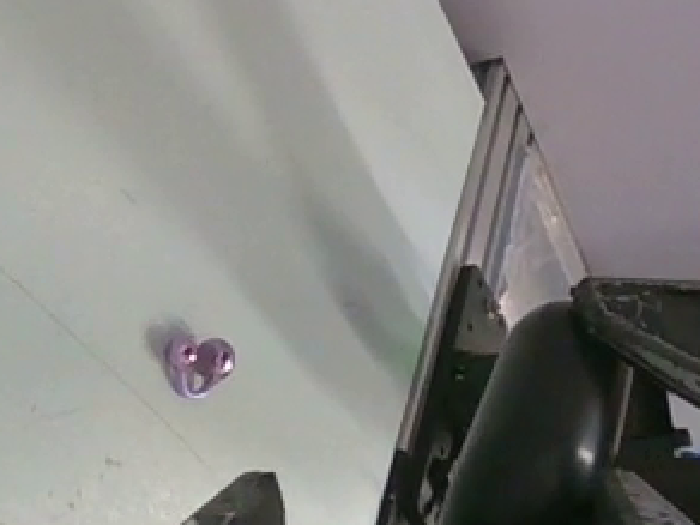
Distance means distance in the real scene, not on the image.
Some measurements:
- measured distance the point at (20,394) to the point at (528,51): 22.6 inches.
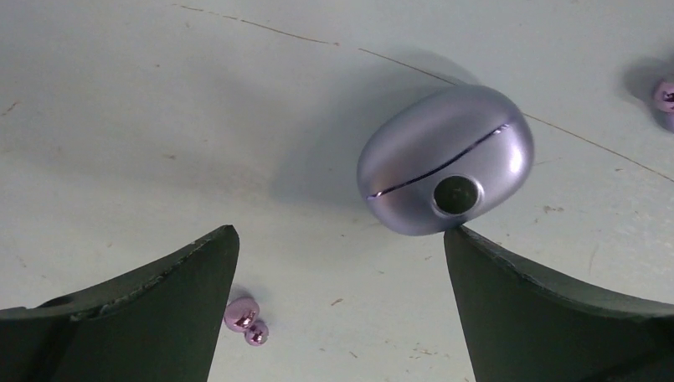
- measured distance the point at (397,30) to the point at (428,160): 2.0 inches.
